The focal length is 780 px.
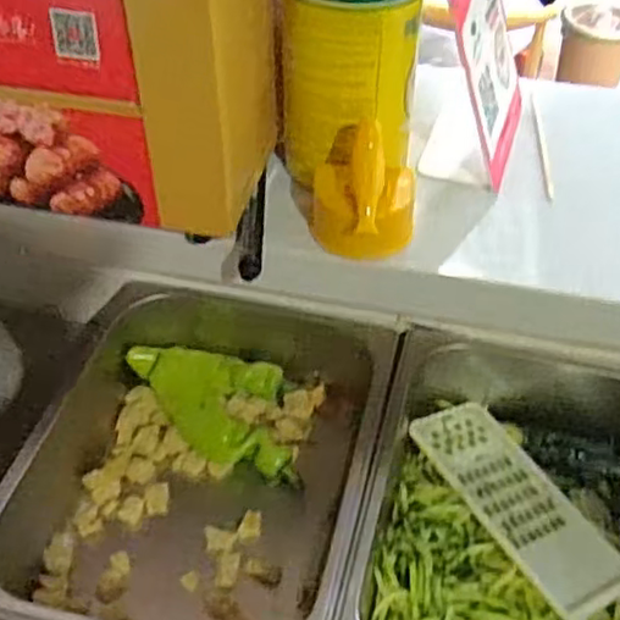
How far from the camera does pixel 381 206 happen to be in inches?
20.45

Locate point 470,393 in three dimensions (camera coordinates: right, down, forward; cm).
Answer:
(15.1, 7.9, 73.2)

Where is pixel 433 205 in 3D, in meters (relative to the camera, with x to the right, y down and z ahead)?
(0.096, -0.081, 0.600)

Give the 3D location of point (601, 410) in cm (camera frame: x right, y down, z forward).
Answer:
(26.9, 9.3, 71.4)

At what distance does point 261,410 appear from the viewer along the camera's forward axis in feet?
2.424

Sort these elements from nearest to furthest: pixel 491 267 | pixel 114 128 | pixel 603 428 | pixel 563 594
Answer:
pixel 114 128 < pixel 491 267 < pixel 563 594 < pixel 603 428

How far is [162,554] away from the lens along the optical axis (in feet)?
2.266

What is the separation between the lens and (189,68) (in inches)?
18.19

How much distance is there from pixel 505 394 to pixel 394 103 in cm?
30.8

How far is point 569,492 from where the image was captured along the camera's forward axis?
2.289 ft

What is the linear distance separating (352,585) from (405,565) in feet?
0.266

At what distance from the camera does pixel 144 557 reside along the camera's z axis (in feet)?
2.266

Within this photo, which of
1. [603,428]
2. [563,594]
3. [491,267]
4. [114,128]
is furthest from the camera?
[603,428]

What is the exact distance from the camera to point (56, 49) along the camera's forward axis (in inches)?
18.75

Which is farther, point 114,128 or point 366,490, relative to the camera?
point 366,490

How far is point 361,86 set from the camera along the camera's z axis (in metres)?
0.542

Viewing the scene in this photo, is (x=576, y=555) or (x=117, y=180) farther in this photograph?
(x=576, y=555)

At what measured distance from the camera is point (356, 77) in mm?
540

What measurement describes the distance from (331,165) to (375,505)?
253 millimetres

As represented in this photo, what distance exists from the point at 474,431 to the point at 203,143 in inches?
14.62

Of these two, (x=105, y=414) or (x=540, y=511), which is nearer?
(x=540, y=511)

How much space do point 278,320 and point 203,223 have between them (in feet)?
0.801

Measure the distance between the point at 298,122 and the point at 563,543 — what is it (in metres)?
0.403
